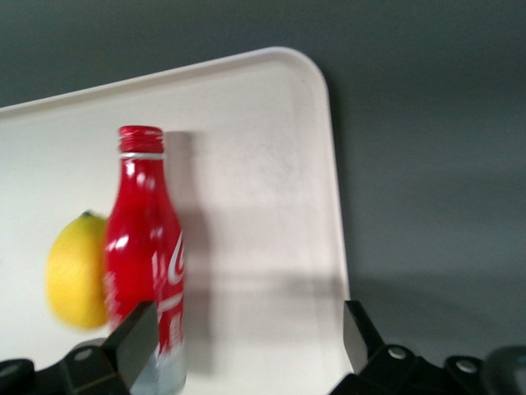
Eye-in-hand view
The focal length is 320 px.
1. Which lies nearer to the arm's fingertips, the lemon @ (75,272) or the bottle @ (149,248)?
[a] the lemon
[b] the bottle
b
2. How far must the end effector move forward until its tips are level with the tray @ (263,164)?
[a] 45 millimetres
[b] 87 millimetres
b
3. What's the tool-frame vertical offset between the gripper's line and the tray @ (263,164)?
[a] 67 millimetres down
[b] 67 millimetres up
b
4. How far to the side of the end effector does the tray @ (263,164) lie?
7 millimetres right
